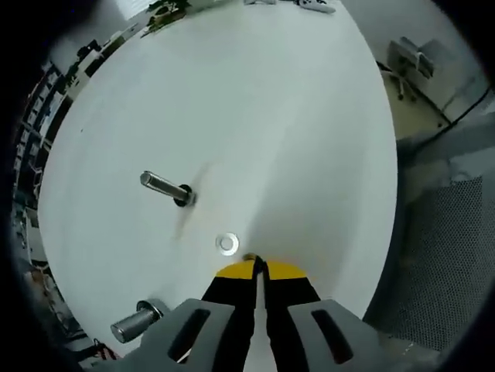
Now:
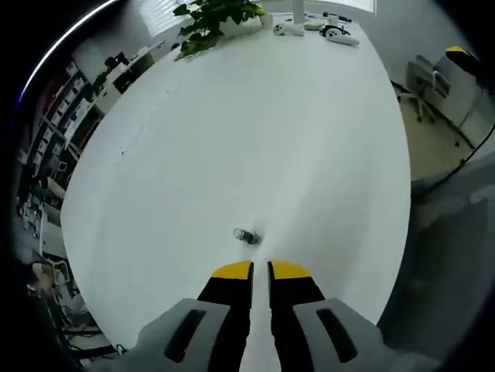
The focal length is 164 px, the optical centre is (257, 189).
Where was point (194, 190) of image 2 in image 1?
[136, 155]
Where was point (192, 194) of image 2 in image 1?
[134, 160]
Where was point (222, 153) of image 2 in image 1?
[168, 111]
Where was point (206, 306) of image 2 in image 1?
on the gripper
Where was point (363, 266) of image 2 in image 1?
[347, 244]
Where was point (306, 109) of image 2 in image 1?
[269, 62]
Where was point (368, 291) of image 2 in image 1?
[355, 277]
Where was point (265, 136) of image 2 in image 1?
[217, 88]
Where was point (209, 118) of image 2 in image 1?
[162, 81]
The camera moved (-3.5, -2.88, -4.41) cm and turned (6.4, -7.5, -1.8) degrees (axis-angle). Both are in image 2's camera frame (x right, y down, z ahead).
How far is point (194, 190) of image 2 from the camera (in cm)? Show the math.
Match in image 1: (136, 155)
Lens distortion: too large to triangulate
Depth by eye ≈ 22.6 cm
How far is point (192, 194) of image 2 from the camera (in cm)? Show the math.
Match in image 1: (134, 160)
Lens distortion: too large to triangulate
Depth by eye ≈ 22.3 cm
